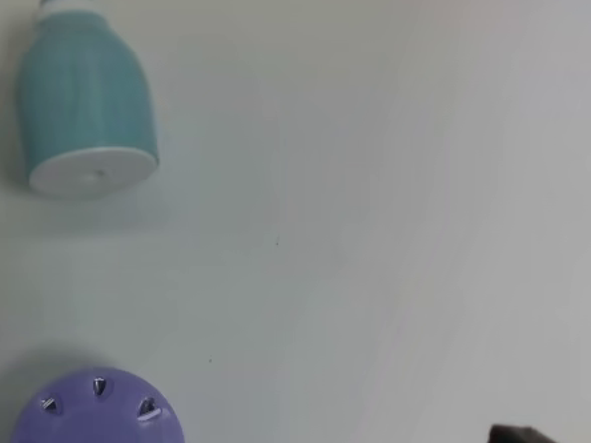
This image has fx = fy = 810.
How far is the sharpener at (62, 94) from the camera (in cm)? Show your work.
True span: about 5.9 cm
Endpoints: (15, 102), (146, 82)
Span in the image = sqrt((146 - 15)^2 + (102 - 82)^2) = 133 px
Distance = focal length * true span / span in the image = 810 * 5.9 / 133 = 35.9 cm
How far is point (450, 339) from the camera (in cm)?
42.1
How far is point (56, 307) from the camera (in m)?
0.414
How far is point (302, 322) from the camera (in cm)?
41.9
